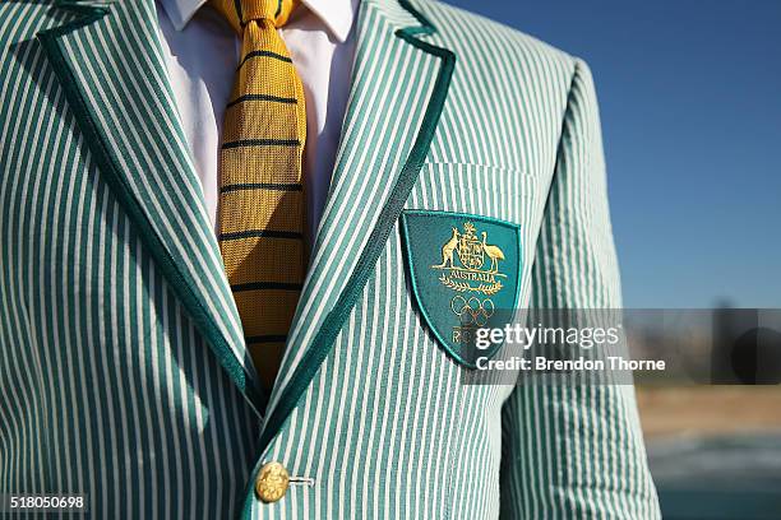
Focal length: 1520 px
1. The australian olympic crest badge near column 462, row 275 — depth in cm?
Roughly 101.4 centimetres
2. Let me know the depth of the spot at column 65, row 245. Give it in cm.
Roughly 96.1 centimetres
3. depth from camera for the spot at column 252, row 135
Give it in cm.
Roughly 98.5 centimetres
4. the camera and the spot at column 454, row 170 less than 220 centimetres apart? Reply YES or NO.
YES
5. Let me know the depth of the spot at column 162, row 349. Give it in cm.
Roughly 94.4 centimetres
